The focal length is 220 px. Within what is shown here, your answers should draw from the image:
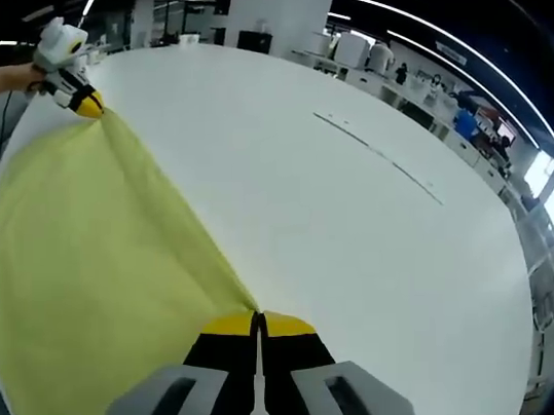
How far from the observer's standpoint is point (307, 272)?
151 millimetres

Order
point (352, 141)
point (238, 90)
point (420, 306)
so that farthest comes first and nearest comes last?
point (238, 90) > point (352, 141) > point (420, 306)

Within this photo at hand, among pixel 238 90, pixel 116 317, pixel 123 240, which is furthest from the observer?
pixel 238 90

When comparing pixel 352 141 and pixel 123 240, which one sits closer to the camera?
pixel 123 240

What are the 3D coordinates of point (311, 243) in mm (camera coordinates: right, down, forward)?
(28, 29, 170)

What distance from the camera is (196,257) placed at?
0.447 ft

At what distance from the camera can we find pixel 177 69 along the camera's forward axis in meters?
0.511

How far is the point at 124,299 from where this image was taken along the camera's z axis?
0.337 feet

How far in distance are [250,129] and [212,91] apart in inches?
7.22

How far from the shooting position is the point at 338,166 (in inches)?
10.43

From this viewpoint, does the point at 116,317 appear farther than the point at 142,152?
No

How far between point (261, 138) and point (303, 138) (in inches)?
2.55

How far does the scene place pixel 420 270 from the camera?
176mm

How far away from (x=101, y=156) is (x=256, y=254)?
0.200 m

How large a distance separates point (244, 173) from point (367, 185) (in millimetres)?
150

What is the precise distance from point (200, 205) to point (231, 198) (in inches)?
1.09

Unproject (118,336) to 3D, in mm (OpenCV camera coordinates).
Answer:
(-93, 77, 86)

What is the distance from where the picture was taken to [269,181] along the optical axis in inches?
8.36

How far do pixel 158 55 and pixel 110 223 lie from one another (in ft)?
3.356

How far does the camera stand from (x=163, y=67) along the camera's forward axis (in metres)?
0.524

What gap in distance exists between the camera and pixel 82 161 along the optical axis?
0.165 m

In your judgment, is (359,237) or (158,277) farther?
(359,237)

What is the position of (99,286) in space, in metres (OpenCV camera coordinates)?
(-0.116, 0.051, 0.101)
